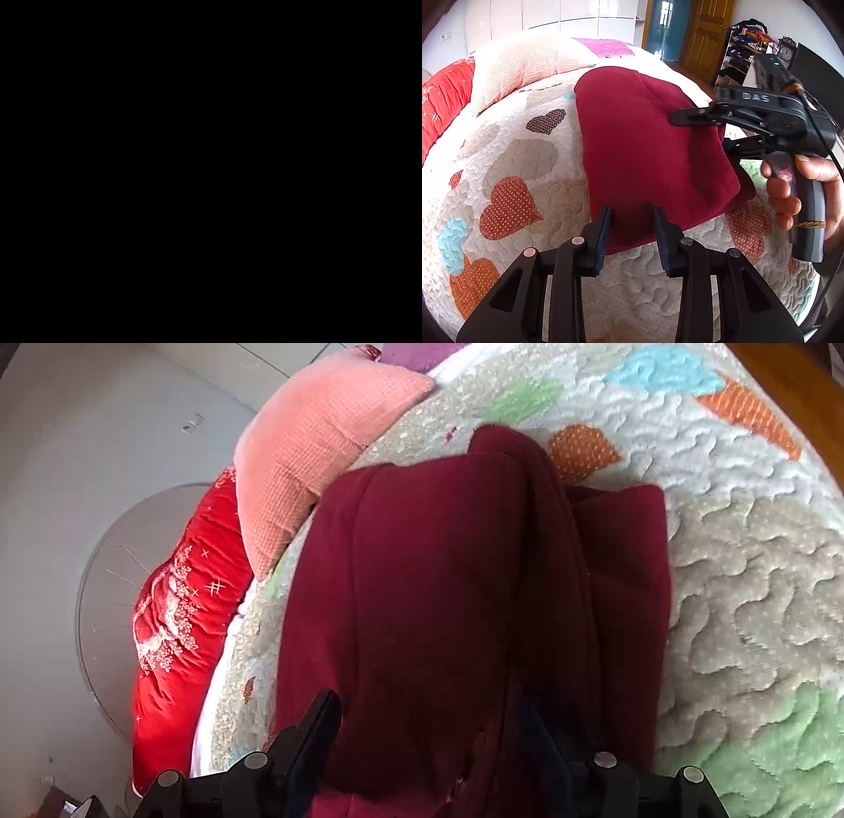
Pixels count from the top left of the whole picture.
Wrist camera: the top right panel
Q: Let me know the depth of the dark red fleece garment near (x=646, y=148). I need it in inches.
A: I'd estimate 6.0 in.
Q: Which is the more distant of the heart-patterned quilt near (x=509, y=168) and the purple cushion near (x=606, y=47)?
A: the purple cushion
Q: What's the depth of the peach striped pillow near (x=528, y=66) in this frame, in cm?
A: 29.8 cm or so.
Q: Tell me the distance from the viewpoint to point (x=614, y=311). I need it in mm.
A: It's 105 mm away.
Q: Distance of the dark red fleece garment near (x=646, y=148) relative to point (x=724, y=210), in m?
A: I'd say 0.113 m.
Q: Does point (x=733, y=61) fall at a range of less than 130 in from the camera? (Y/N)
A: Y
